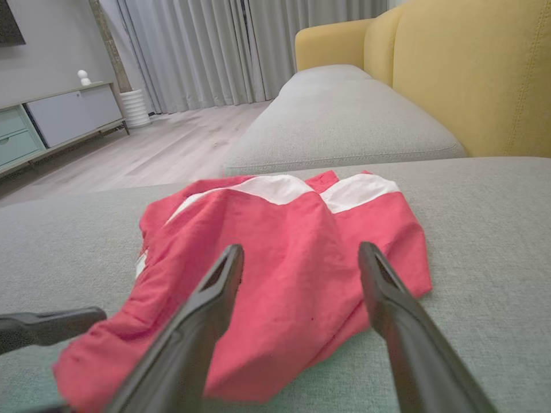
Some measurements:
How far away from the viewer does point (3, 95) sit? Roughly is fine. 2.20 meters
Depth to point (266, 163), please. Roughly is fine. 0.62 meters
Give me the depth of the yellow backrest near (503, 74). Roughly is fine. 0.49 meters
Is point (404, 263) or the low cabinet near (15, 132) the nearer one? Point (404, 263)
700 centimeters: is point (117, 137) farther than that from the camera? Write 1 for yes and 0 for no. 0
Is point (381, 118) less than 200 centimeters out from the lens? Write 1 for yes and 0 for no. 1
